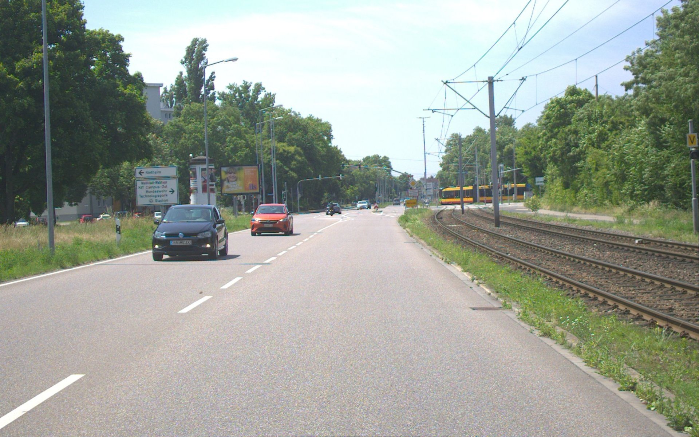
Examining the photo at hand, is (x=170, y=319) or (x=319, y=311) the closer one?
(x=170, y=319)

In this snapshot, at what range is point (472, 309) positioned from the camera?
17.7 meters

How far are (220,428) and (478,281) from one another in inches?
610

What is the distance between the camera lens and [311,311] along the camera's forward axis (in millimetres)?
17340

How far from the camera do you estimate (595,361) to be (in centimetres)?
1129

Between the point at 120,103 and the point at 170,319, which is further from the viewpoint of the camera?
the point at 120,103

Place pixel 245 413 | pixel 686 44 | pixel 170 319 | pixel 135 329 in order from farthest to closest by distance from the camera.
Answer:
pixel 686 44 → pixel 170 319 → pixel 135 329 → pixel 245 413

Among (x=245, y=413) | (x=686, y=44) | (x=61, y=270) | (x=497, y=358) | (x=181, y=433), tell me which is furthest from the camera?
(x=686, y=44)

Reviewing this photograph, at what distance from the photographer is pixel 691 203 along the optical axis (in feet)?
229

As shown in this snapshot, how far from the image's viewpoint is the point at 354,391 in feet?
32.9

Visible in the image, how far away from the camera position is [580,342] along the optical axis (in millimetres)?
13018

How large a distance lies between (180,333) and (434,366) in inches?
159

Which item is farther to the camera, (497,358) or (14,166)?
(14,166)

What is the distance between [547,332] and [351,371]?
405cm

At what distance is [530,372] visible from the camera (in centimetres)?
1106

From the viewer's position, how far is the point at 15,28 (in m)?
70.4

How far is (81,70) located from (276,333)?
196 feet

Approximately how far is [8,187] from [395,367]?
66.0 meters

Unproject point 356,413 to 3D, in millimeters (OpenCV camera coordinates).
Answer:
(72, 1434, 9017)

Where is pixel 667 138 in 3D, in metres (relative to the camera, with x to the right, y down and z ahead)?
(17.05, -4.02, 66.52)

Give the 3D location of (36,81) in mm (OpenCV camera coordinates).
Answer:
(-16988, -7240, 68330)

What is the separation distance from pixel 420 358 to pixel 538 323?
3.43 m

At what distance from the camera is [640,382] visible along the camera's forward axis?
32.3ft
